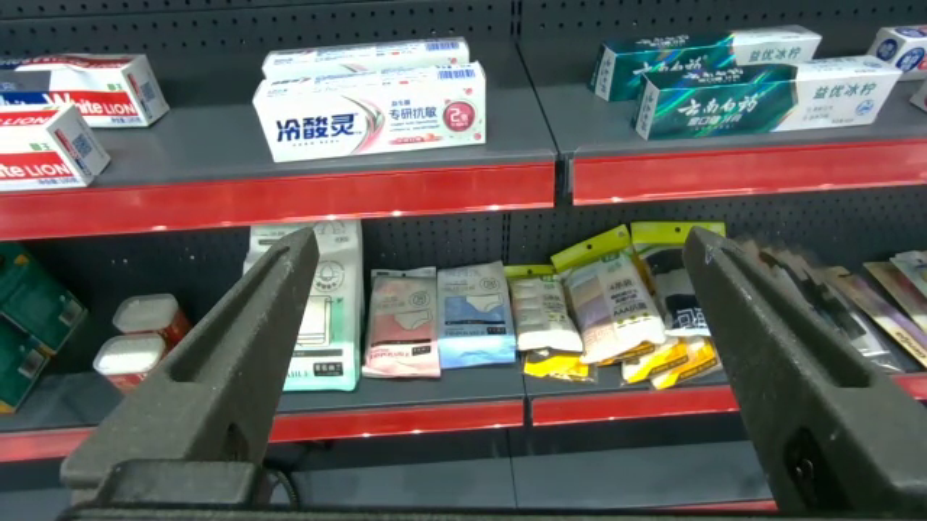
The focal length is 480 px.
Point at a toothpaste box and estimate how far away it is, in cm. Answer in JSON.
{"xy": [629, 58], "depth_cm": 45.5}
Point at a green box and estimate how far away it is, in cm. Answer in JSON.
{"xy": [39, 306], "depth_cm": 76.4}
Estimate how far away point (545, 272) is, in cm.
85.4
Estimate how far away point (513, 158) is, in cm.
40.3
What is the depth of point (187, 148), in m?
0.434
